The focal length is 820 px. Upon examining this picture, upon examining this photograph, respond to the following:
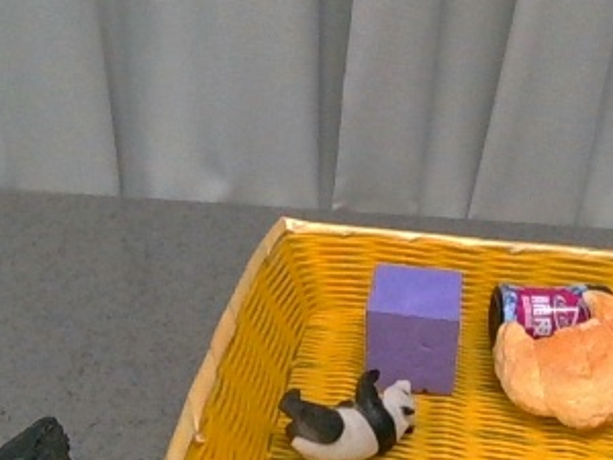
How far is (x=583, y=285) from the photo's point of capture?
0.54m

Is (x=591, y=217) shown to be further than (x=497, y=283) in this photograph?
Yes

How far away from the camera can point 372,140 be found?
2.281 feet

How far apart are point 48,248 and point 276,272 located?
220 mm

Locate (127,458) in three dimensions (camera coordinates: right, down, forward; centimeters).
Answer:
(-10.3, 13.2, 46.3)

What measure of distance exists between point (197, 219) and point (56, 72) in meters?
0.17

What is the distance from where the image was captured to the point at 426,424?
19.18 inches

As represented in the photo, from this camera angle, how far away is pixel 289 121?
0.70 meters

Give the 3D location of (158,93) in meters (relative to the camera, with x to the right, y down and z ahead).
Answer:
(-0.127, -0.117, 0.718)

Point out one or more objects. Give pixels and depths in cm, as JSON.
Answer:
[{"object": "yellow woven tray", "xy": [205, 409], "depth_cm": 40.8}]

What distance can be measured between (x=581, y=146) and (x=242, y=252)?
30.1 centimetres

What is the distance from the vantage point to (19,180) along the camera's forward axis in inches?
29.71

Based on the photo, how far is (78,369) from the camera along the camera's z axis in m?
0.54

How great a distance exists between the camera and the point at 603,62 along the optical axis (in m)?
0.66

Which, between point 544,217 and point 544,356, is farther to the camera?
point 544,217

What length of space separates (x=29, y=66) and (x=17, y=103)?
36 mm

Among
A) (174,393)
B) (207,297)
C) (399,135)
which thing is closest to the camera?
(174,393)

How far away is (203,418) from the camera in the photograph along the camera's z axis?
40.3cm
